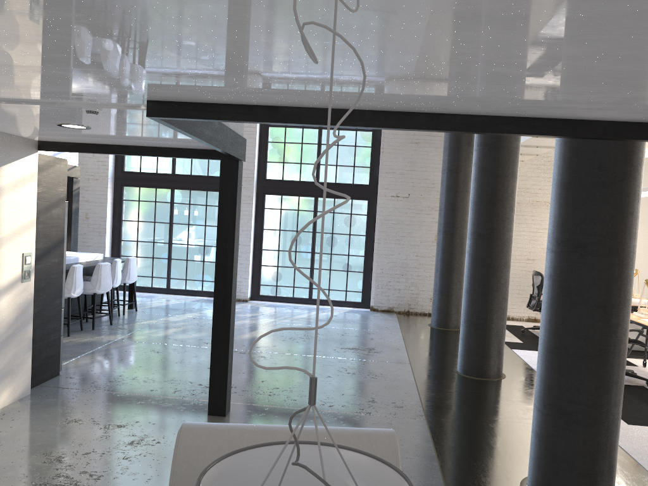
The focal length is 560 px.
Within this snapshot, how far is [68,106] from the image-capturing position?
121 inches

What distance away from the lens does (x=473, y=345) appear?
6592mm

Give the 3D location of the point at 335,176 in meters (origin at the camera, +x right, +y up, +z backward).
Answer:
(0.24, 1.53, -11.40)

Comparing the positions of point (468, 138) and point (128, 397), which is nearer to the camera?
point (128, 397)

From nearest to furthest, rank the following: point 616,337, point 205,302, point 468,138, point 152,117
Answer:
1. point 152,117
2. point 616,337
3. point 468,138
4. point 205,302

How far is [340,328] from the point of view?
30.1 feet

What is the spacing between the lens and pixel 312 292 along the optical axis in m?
11.6

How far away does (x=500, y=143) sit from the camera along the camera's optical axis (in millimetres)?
6412

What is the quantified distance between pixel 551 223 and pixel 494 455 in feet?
6.21

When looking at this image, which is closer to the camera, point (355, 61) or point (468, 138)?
point (355, 61)

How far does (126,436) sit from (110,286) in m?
4.31

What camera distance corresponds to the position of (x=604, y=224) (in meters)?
3.39

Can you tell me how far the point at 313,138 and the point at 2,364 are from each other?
7.86m

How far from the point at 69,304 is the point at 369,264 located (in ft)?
19.2

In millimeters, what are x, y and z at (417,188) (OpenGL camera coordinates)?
(1825, 1240, -10968)

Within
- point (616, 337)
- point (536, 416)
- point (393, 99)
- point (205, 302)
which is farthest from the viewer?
point (205, 302)

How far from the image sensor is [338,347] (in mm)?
7729

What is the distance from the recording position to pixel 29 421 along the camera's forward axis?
445 centimetres

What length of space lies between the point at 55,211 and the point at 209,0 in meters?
4.61

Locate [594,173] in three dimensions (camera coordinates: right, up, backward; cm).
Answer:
(164, 48, -340)

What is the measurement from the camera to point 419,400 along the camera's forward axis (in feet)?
18.4

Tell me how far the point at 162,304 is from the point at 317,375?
16.6ft
